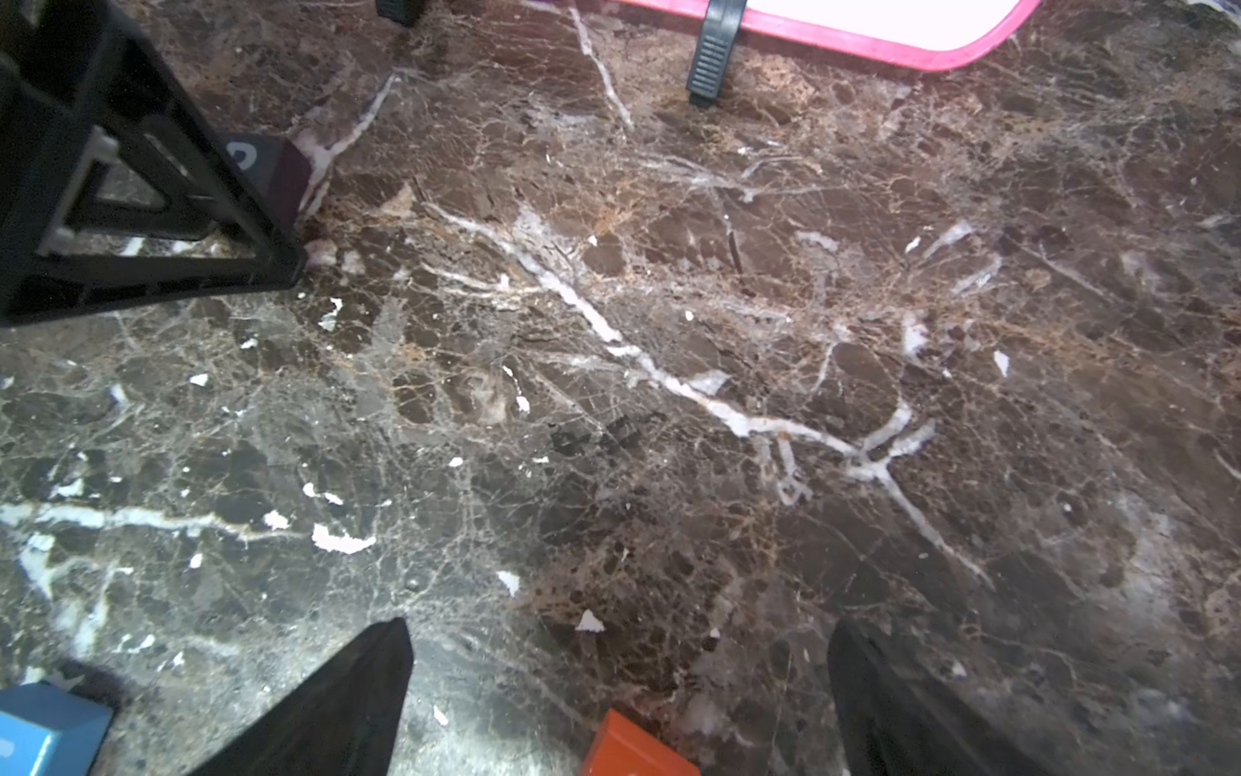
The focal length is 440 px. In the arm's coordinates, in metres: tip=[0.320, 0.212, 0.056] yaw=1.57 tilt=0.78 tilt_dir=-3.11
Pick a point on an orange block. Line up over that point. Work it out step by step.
Orange block: at (627, 753)
Spot straight below the gripper: (620, 615)
Gap right in the picture ≈ 0.002 m
Gap up in the picture ≈ -0.029 m
Picture right, in the arm's axes = (cos(yaw), sin(yaw)) = (cos(1.57), sin(1.57)) = (0.001, 1.000)
Picture up, in the arm's axes = (-sin(yaw), cos(yaw)) = (-1.000, 0.001)
Move = gap right × picture right + gap up × picture up = 0.002 × (0.001, 1.000) + (-0.029) × (-1.000, 0.001) = (0.029, 0.002) m
New position = tip + move = (0.320, 0.212) + (0.029, 0.002) = (0.349, 0.214) m
Distance to move = √(0.029² + 0.002²) = 0.029 m
Lined up to begin with (within 0.02 m)? 0.029 ≥ 0.02, so no
